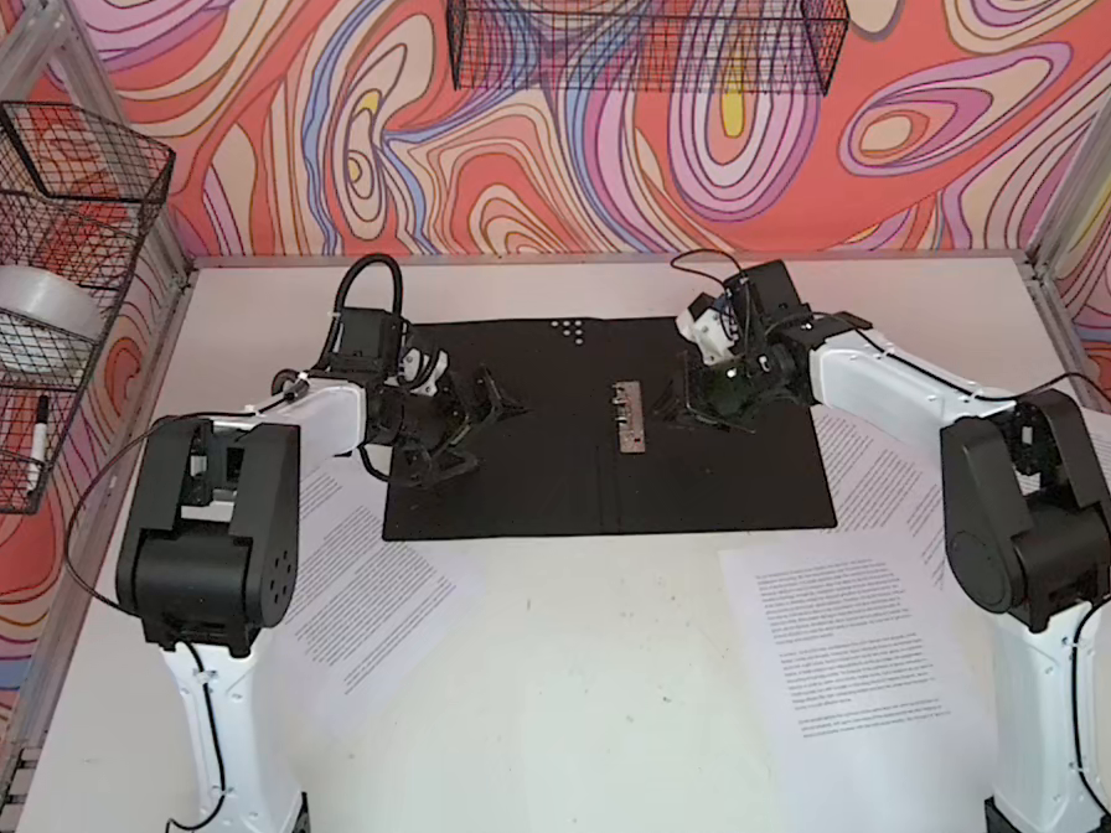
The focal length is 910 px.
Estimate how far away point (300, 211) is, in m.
1.215
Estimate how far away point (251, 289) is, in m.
1.262
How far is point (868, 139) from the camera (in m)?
1.152
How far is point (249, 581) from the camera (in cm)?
54.1
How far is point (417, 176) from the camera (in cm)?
117.7
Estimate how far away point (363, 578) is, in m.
0.939
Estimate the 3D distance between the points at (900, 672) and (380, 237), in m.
0.831
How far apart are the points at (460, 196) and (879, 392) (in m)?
0.685
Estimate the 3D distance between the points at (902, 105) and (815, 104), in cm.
10.6
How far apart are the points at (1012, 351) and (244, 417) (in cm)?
94.9
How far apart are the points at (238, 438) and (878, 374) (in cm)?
46.4
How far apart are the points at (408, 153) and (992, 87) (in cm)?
72.1
